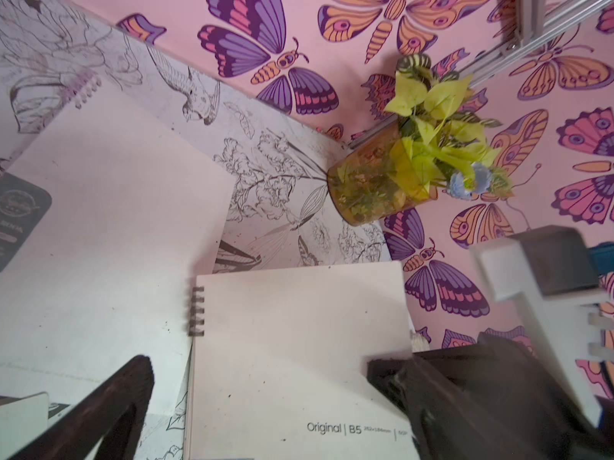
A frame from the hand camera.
Estimate the distance between the camera and the raised cover seen at (301, 358). Answer: 21.3 cm
Could you check if point (339, 201) is closer to the camera than 30 cm? Write 1 for yes and 0 for no. Answer: 0
which is deeper point (459, 247) or point (548, 202) Answer: point (459, 247)
At what distance from the camera does point (199, 86) appear? Answer: 35.8 cm
From the camera, how far is point (560, 37)? Answer: 55.8 cm
How far is point (342, 115) from me, looking through this camera? Answer: 64.7 cm
please estimate depth for point (137, 410) Answer: 8.1 cm
